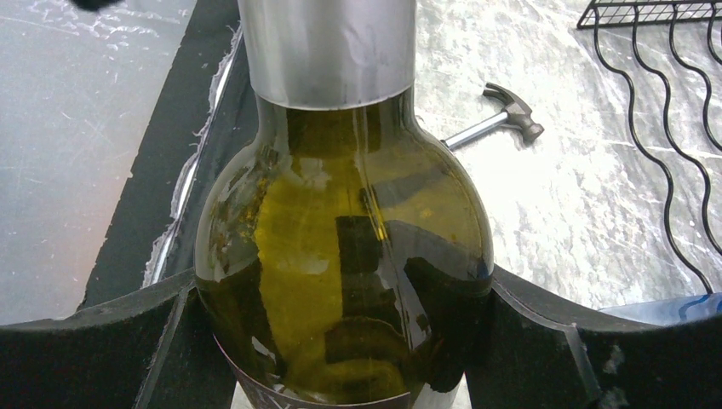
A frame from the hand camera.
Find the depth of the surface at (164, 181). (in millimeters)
311 mm.
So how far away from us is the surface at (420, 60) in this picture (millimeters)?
363 mm.
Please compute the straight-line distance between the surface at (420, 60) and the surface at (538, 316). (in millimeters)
333 mm.
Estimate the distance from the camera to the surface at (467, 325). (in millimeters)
88 mm.
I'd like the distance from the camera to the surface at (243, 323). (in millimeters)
74 mm.
